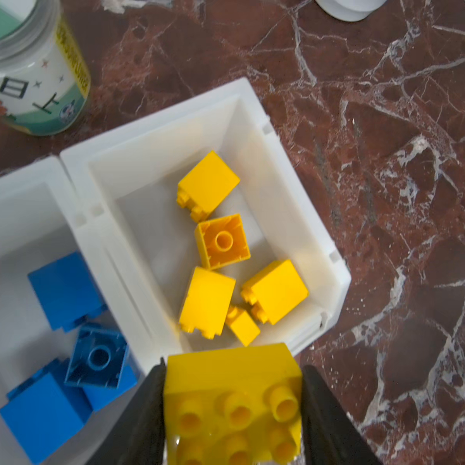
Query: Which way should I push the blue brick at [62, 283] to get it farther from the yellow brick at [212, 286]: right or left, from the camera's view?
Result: left
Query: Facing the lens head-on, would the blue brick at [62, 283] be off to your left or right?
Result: right
